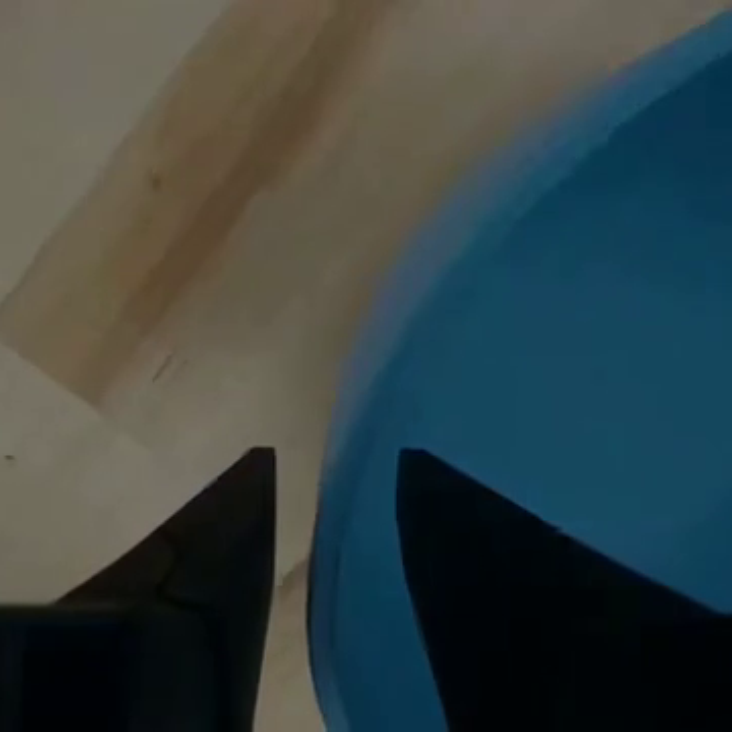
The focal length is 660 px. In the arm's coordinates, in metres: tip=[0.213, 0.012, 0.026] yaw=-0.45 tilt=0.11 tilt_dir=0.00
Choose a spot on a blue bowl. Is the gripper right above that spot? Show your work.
Blue bowl: at (645, 346)
Spot straight below the gripper: (316, 407)
Error right in the picture ≈ 0.069 m
Error up in the picture ≈ 0.014 m
Picture right, in the arm's axes = (cos(yaw), sin(yaw)) = (cos(-0.45), sin(-0.45)) = (0.900, -0.435)
Picture up, in the arm's axes = (-sin(yaw), cos(yaw)) = (0.435, 0.900)
Move = error right × picture right + error up × picture up = 0.069 × (0.900, -0.435) + 0.014 × (0.435, 0.900) = (0.068, -0.017) m
Goal = tip + move = (0.213, 0.012) + (0.068, -0.017) = (0.281, -0.005) m
Length of the move = √(0.068² + (-0.017)²) = 0.070 m
Lined up (within 0.02 m)? 0.070 ≥ 0.02, so no
